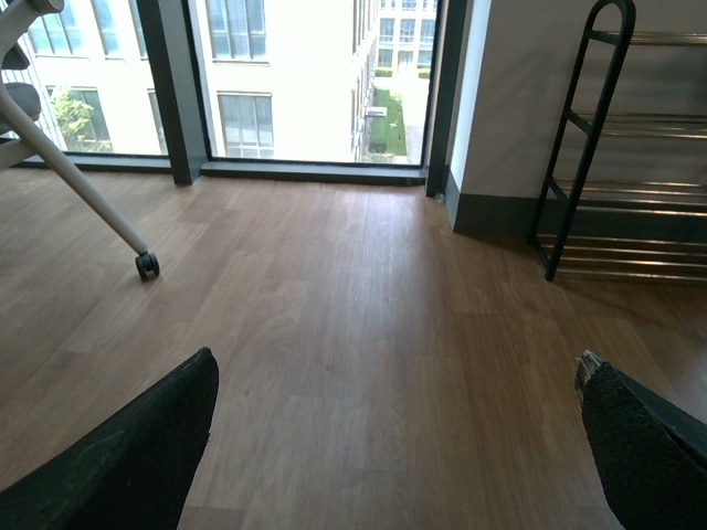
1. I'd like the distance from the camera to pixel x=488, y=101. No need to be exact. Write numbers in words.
One hundred six centimetres.
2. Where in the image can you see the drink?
Not in this picture.
